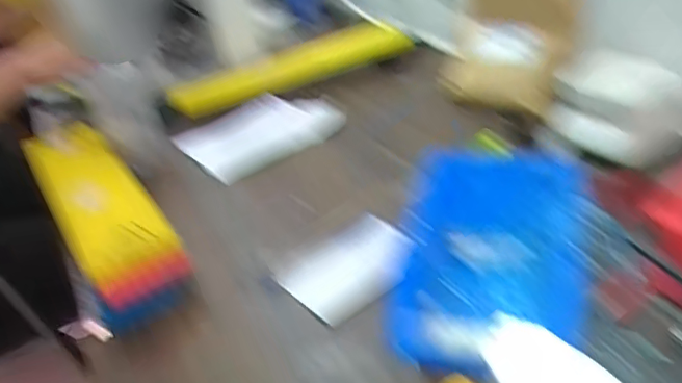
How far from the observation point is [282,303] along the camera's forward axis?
52.4cm

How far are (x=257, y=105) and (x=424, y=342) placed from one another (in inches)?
20.58

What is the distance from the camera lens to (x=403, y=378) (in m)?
0.421

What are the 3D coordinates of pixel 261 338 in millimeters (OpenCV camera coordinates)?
(-67, 123, 501)

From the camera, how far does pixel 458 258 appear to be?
0.513m

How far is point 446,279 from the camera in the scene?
50.1cm

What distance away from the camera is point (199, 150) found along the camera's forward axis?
0.821 m

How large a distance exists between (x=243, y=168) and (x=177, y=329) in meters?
0.363

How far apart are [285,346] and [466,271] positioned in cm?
16.6

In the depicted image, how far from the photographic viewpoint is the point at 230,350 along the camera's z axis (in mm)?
499

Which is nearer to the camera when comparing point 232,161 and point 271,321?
point 271,321

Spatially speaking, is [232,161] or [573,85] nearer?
[573,85]

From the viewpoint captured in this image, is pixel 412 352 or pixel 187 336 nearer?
pixel 412 352

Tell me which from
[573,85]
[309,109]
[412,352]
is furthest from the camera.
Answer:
[309,109]

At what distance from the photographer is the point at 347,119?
0.837 meters

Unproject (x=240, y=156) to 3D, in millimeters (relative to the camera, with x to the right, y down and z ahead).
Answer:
(-142, -49, 844)

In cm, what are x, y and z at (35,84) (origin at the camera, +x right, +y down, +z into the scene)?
(-49.6, -17.3, 97.2)

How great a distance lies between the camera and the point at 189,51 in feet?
3.332

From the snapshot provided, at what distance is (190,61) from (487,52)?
0.550 m

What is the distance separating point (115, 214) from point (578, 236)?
0.427 meters

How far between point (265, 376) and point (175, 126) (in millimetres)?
506

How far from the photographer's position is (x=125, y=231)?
562 millimetres

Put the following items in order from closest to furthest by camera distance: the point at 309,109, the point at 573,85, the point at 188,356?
the point at 188,356
the point at 573,85
the point at 309,109
